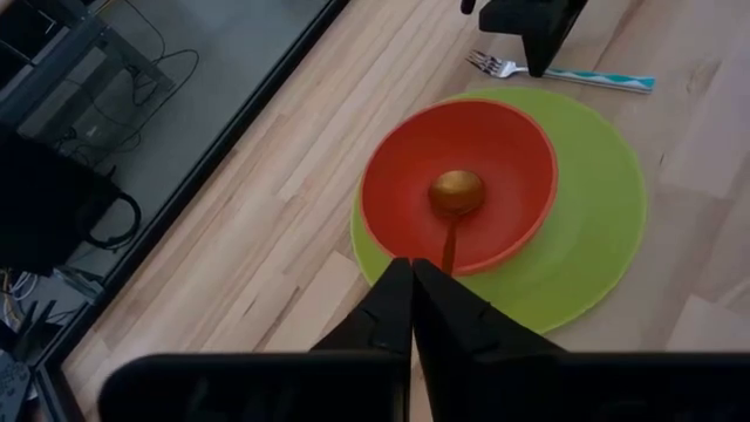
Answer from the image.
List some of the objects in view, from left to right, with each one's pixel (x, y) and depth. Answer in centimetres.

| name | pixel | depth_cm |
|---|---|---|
| gold spoon | [454, 195] | 33.9 |
| fork with teal handle | [489, 65] | 44.0 |
| red bowl | [515, 161] | 31.9 |
| green plate | [593, 230] | 30.6 |

